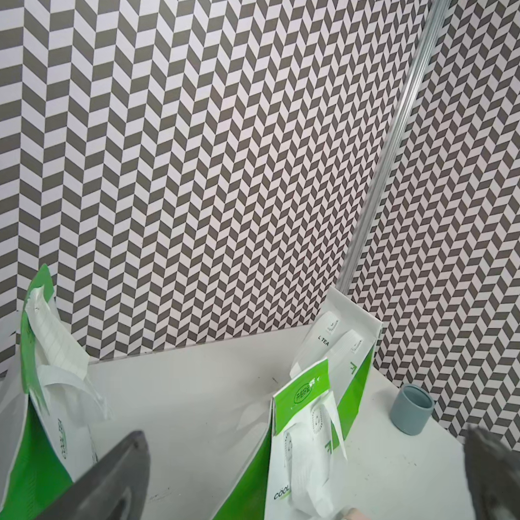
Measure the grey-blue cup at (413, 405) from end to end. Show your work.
Physical size ≈ 10.0 cm
Opposite edges: (401, 431), (422, 388)
Size in the image = √((422 - 401)² + (431 - 388)²) = 48 px
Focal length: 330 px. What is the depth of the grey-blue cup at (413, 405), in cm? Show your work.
Depth = focal length · physical size / size in the image = 330 · 10.0 / 48 = 68.8 cm
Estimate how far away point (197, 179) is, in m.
0.624
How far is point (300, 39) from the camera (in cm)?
63.7
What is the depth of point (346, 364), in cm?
52.6
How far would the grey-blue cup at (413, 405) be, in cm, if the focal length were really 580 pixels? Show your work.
Depth = focal length · physical size / size in the image = 580 · 10.0 / 48 = 120.8 cm
